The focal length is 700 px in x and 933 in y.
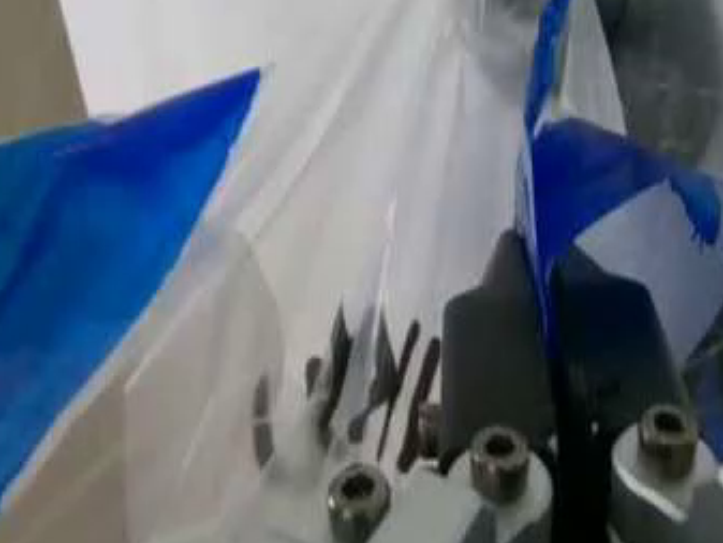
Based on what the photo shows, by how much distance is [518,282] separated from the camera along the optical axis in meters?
0.121

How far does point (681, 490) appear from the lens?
8.3 cm

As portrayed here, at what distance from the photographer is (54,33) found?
2.092 metres

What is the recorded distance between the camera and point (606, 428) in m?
0.091

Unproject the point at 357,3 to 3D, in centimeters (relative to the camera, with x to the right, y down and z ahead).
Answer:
(-0.1, -11.0, 38.4)

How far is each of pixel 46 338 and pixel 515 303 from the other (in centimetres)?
10.1

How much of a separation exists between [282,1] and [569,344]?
39.9cm

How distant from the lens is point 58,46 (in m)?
2.097

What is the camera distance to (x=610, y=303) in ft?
0.371

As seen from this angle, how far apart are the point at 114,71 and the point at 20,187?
26.40 inches

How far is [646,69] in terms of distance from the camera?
0.227 meters

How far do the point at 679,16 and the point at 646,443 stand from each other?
0.556 feet

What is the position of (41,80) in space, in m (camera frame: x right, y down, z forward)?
(-0.882, -0.401, 2.072)

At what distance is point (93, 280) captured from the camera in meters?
0.162

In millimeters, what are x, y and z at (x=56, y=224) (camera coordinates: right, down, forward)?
(-64, -8, 159)

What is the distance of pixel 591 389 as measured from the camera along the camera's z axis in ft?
0.318
